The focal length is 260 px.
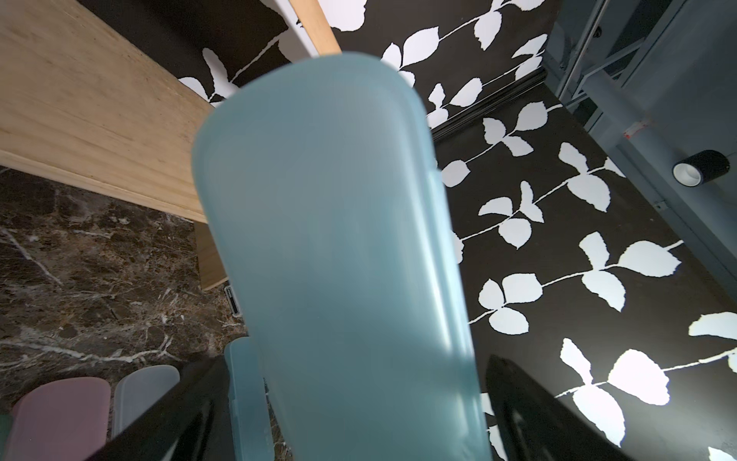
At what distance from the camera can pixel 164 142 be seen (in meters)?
0.290

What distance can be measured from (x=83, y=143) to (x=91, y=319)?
251 mm

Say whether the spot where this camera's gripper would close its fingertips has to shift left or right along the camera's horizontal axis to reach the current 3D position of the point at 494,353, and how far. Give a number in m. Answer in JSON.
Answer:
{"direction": "right", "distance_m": 0.337}

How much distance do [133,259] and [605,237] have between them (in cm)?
98.9

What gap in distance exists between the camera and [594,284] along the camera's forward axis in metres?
0.617

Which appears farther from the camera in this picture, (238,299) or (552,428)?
(238,299)

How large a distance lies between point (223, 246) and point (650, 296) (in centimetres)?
85.9

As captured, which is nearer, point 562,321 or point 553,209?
point 562,321

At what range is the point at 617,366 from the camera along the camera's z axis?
56.6 centimetres

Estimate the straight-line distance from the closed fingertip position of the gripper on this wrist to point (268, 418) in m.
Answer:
0.532

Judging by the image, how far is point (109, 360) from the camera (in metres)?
0.336

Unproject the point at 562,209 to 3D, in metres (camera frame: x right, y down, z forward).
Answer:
(0.529, -0.036, 0.682)

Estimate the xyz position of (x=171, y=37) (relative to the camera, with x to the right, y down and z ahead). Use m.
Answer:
(-0.308, -0.282, 0.416)

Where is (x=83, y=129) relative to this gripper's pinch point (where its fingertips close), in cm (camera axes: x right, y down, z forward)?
(-23.4, -12.5, 12.1)

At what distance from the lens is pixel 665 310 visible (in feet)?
1.840

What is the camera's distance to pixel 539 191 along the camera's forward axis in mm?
712

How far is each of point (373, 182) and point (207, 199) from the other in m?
0.052

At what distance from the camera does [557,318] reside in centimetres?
62.7

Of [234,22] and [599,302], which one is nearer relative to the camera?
[234,22]

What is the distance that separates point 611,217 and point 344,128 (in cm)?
84.9

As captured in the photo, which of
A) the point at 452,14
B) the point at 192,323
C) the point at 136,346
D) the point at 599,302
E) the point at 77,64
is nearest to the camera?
the point at 77,64

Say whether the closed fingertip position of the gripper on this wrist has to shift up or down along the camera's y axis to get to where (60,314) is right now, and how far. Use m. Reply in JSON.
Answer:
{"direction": "down", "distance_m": 0.053}

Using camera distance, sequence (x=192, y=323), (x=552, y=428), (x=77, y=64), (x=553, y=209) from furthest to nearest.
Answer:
(x=553, y=209) > (x=192, y=323) > (x=77, y=64) > (x=552, y=428)

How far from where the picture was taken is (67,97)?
215 mm

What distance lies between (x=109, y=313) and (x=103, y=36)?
0.322 metres

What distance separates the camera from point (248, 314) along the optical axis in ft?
0.291

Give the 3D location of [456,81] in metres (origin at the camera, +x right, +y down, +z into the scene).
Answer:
(0.260, -0.366, 0.707)
